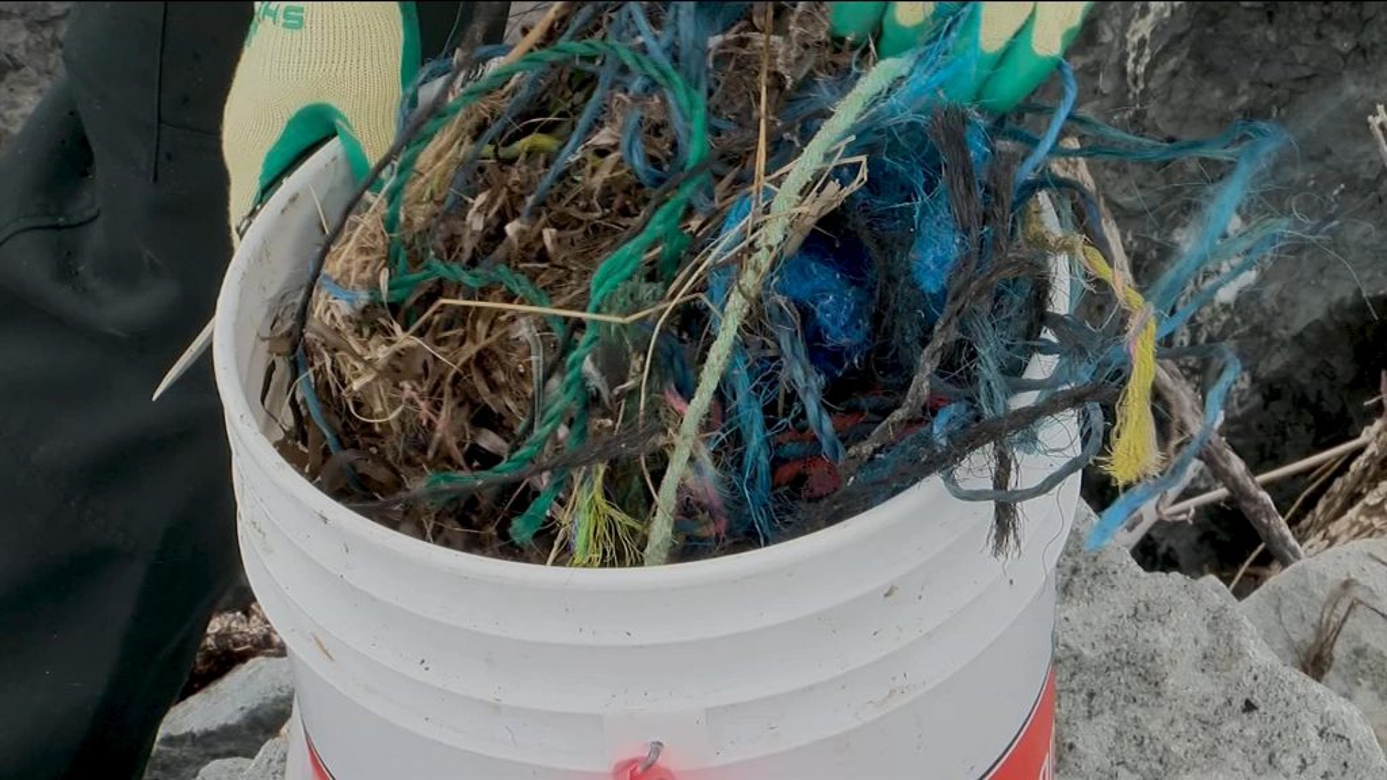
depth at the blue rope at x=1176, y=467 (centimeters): 78
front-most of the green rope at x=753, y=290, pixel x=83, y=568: green rope at x=753, y=290
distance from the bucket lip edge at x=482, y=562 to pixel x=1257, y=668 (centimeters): 54
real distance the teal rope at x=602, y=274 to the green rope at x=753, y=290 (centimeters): 6
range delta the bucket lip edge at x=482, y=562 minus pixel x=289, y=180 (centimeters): -17
